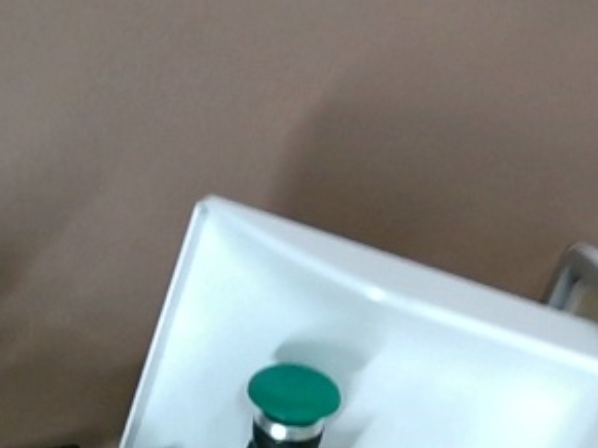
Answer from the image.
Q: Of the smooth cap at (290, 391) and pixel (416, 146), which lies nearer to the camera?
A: The smooth cap at (290, 391)
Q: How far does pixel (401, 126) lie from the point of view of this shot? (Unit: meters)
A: About 0.393 m
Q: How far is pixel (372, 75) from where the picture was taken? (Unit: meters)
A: About 0.387 m
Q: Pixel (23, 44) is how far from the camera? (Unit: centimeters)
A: About 39.1 cm
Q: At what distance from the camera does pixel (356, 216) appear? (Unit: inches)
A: About 16.0 in
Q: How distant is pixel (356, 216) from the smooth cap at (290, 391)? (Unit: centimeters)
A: About 11.9 cm
